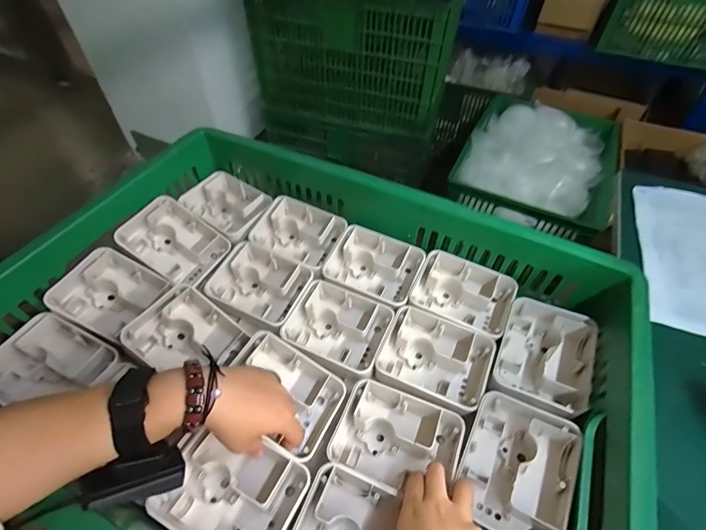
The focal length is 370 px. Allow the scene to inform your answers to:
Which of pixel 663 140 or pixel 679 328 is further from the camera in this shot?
pixel 663 140

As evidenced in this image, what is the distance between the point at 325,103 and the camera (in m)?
1.301

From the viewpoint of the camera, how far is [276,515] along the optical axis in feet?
1.212

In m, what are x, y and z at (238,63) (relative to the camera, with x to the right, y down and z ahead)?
(-0.508, -0.892, 1.641)

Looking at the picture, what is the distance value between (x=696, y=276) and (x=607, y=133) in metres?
1.028

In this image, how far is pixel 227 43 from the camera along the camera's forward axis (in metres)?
1.546

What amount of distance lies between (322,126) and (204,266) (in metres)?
0.966

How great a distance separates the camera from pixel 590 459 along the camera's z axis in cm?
37.8

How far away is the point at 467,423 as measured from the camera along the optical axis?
0.397 metres

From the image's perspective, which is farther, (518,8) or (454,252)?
(518,8)

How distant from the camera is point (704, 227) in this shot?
555 mm

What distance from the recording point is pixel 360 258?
0.561m

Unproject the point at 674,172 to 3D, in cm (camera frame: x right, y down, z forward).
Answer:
(118.6, -34.3, 136.7)

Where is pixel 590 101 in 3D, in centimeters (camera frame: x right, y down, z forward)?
(108.5, -74.9, 169.2)

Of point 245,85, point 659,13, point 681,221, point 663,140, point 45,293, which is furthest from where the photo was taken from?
point 245,85

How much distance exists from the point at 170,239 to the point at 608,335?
0.586 metres

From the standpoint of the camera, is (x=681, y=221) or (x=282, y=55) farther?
(x=282, y=55)

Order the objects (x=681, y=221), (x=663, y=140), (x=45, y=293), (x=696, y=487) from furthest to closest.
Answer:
(x=663, y=140)
(x=681, y=221)
(x=45, y=293)
(x=696, y=487)

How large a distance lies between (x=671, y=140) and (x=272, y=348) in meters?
1.712

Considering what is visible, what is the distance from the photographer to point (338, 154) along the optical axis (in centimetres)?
140.7

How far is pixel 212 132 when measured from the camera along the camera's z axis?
0.583 metres

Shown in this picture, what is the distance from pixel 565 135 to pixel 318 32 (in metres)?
0.876

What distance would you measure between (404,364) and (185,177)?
0.442 meters
